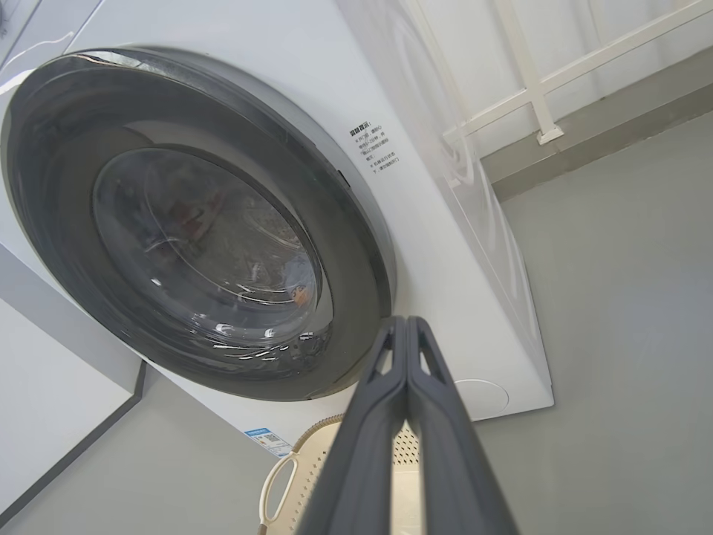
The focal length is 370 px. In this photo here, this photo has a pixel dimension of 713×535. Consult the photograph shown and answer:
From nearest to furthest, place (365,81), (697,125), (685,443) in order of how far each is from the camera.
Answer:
(365,81) → (685,443) → (697,125)

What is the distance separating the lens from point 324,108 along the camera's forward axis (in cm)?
33.0

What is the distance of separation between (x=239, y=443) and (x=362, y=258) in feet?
2.614

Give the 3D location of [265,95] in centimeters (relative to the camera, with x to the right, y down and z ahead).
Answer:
(-7.7, -14.8, 32.1)

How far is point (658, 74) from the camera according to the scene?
3.094 feet

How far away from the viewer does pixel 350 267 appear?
36.4 cm

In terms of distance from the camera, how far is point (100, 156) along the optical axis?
0.411m

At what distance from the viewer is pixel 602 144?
3.031 feet

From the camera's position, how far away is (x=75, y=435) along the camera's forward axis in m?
1.475

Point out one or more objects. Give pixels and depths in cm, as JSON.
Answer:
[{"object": "white railing", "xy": [535, 90], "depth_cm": 94.7}]

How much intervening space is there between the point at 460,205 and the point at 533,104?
2.584 ft

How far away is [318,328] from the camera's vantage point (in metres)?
0.451

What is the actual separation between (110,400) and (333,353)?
1.490m

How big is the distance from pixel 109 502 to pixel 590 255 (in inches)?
56.78

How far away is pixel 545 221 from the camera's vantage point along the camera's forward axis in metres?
0.887

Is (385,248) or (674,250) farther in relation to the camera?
(674,250)

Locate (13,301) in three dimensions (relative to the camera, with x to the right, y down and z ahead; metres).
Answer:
(-1.250, 0.123, 1.414)

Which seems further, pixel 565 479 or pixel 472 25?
pixel 472 25
